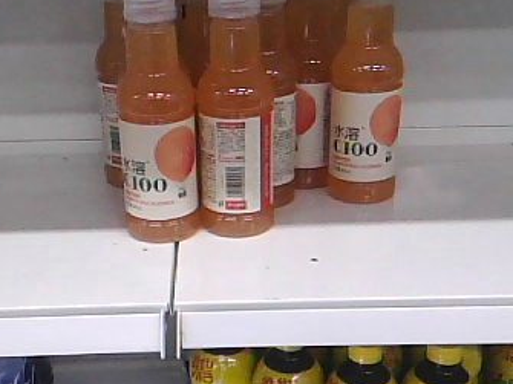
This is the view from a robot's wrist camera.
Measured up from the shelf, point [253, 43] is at 0.158 m.
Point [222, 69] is 0.139 m above the shelf.
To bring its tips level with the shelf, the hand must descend 0.203 m.
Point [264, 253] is 0.000 m above the shelf.
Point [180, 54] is 0.145 m above the shelf.
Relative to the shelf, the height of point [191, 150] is 0.077 m.
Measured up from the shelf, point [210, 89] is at 0.125 m.
